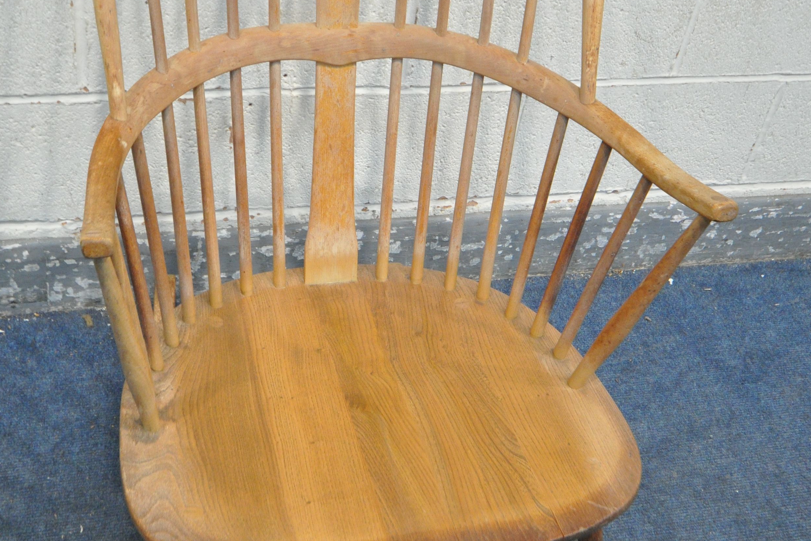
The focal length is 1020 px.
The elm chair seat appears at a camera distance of 95.7 cm.
